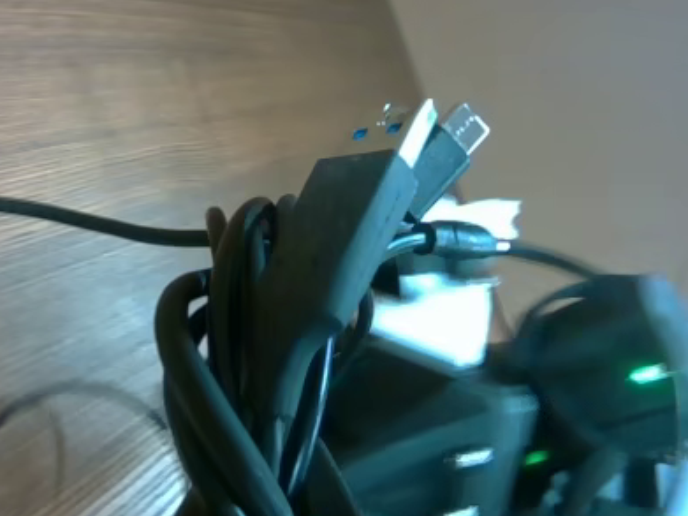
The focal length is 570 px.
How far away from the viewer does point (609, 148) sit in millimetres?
755

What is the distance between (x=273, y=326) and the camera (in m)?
0.090

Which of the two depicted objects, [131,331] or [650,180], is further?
[650,180]

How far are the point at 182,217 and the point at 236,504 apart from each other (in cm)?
34.7

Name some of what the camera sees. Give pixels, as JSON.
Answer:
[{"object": "cables", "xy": [271, 367]}]

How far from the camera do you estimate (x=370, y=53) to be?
2.364 feet

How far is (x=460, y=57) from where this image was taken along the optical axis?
2.607ft

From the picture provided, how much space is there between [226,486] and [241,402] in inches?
0.62

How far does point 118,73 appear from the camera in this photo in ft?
1.240

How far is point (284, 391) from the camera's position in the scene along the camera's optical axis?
0.084 metres

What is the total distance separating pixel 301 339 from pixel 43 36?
342 millimetres

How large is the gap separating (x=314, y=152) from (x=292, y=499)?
1.647 feet

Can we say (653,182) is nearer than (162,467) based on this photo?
No

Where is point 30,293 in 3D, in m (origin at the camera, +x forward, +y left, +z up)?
(0.291, 0.170, -0.019)

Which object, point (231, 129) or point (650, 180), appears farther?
point (650, 180)

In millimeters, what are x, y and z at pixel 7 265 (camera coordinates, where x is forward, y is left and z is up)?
(284, 179, -4)

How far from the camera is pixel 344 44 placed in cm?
66.6

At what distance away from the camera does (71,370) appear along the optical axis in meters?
0.301
